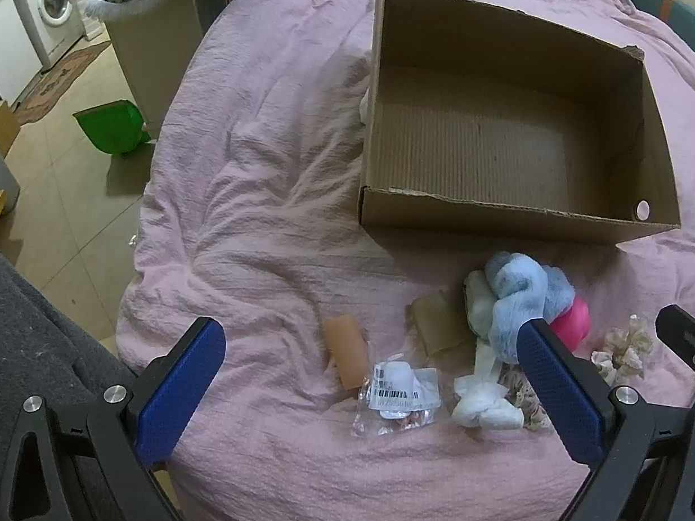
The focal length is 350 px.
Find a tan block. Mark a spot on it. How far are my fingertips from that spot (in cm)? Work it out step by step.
Where the fingertips would meet: at (370, 307), depth ≈ 13.1 cm
Tan block: at (345, 350), depth ≈ 22.4 cm
Ahead = object depth − fingertip depth = 22.4 − 13.1 = 9.3 cm
Right of the fingertips ≈ -1.7 cm
Down from the fingertips ≈ 5.6 cm
Total distance = √(ahead² + right² + down²) = √(9.3² + (-1.7)² + 5.6²) = 11.0 cm
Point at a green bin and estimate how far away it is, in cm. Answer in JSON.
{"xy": [115, 125], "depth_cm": 84.6}
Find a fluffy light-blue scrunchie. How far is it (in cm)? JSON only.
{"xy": [517, 291], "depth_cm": 19.5}
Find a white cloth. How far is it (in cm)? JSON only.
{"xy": [483, 404], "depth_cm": 18.5}
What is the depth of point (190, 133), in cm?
32.4
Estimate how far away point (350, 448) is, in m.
0.186
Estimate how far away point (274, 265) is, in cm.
25.9
